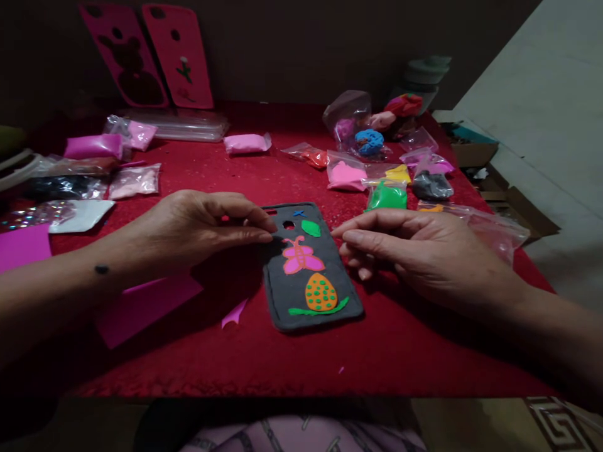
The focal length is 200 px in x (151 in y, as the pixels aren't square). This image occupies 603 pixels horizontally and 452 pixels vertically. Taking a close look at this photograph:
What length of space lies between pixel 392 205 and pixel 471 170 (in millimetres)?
1622

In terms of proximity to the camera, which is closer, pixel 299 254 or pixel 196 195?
pixel 196 195

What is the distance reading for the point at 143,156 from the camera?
28.9 centimetres

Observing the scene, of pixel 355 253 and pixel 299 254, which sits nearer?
pixel 355 253

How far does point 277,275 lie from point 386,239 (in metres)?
0.10

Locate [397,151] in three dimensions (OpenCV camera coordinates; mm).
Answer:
(153, -159, 325)

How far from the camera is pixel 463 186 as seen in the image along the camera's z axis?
0.932ft

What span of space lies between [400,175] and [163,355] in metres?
0.35

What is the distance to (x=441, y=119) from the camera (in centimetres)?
147.1

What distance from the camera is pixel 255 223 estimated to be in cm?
16.9

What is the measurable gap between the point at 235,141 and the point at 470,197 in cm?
34.8

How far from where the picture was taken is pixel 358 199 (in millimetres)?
257

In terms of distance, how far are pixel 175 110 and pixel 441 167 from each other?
1.672 ft

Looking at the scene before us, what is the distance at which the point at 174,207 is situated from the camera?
120 millimetres

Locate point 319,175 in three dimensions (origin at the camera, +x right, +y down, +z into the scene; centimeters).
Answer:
(2.5, -9.5, 28.0)

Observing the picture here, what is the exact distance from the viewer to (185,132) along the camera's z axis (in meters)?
0.32

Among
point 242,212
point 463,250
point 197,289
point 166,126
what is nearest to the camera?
point 463,250

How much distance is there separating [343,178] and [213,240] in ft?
0.62

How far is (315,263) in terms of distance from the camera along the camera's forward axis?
0.18m

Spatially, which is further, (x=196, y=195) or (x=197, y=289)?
(x=197, y=289)

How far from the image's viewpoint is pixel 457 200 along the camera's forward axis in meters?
0.27

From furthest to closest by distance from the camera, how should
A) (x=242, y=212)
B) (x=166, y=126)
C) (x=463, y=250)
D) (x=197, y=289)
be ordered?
(x=166, y=126) > (x=197, y=289) > (x=242, y=212) > (x=463, y=250)

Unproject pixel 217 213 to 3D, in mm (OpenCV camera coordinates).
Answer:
(-60, -12, 139)
